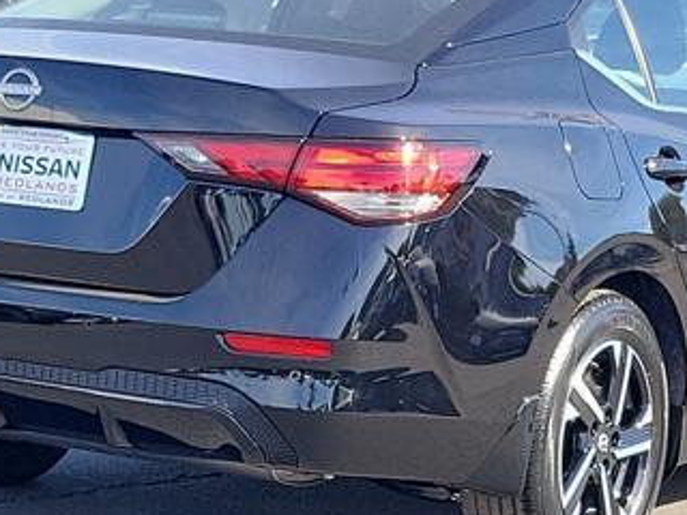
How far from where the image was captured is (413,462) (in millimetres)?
4815

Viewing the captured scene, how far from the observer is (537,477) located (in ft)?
16.4

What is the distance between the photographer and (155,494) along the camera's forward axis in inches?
251

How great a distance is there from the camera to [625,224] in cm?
519

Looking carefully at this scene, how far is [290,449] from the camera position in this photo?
185 inches

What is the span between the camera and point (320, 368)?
15.2ft

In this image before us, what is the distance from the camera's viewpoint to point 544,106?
5.12 meters

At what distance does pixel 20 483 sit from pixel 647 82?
2.31m

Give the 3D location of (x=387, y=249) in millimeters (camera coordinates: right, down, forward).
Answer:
(98, -17, 4644)

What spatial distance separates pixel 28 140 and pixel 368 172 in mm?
832

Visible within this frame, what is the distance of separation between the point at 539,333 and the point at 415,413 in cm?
40

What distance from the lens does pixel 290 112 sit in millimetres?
4661

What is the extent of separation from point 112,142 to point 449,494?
3.92 ft

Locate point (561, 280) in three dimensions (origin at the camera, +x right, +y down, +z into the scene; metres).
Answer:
(0.52, 0.05, 4.98)

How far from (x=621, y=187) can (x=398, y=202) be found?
2.62ft

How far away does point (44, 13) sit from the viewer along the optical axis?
5.65 metres

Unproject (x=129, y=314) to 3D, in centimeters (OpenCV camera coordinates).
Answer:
(-48, 13, 471)

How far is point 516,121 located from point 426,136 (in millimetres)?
351
